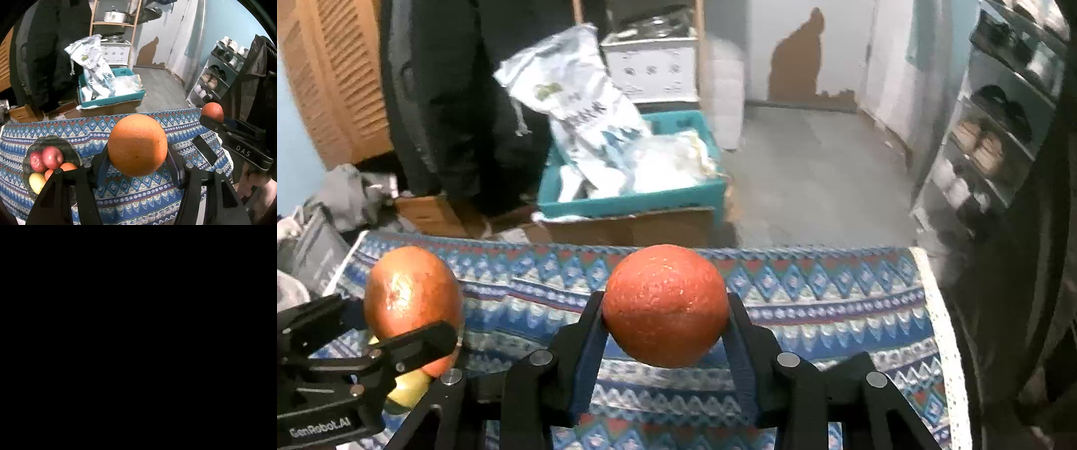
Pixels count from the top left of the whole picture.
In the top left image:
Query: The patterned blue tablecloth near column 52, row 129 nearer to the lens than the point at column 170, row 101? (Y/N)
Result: Y
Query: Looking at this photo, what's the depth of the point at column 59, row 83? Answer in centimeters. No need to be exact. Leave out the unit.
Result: 48
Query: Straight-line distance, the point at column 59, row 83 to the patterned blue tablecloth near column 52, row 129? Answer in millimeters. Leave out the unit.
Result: 331
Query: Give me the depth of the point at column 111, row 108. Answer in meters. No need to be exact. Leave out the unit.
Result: 0.56
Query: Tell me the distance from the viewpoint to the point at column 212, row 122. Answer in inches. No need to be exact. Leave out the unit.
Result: 5
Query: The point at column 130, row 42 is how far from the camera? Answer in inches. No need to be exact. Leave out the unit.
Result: 24
